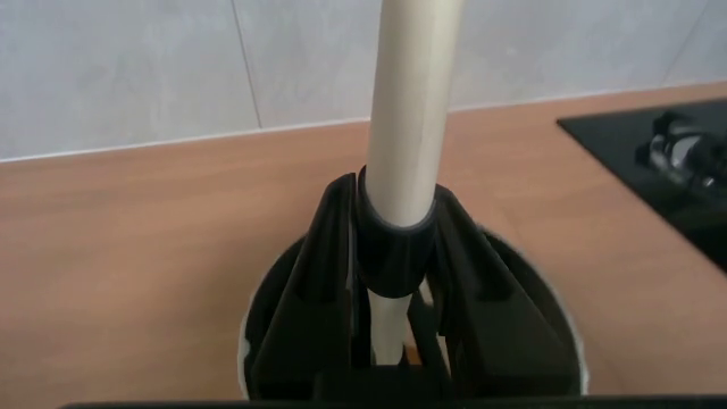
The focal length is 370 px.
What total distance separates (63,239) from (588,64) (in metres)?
0.902

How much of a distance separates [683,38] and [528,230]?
0.616 metres

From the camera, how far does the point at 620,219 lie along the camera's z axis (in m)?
0.493

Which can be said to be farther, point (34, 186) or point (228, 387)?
point (34, 186)

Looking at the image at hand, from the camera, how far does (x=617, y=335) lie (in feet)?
1.210

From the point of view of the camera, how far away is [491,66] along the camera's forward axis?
65.8cm

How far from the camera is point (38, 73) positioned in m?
0.503

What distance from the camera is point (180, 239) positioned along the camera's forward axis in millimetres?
436

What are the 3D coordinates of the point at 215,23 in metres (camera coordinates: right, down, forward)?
(-0.208, -0.263, 0.510)

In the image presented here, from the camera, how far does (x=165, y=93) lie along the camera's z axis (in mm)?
563

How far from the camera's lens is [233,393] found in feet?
0.992

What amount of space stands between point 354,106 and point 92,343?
49.5 cm

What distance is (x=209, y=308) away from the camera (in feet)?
1.217

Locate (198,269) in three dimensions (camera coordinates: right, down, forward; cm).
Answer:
(-18.2, 6.6, 40.4)

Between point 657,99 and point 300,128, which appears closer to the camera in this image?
point 300,128

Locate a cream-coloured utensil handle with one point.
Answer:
[415, 102]

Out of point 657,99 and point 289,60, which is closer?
point 289,60

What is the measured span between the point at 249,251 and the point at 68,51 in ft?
1.266
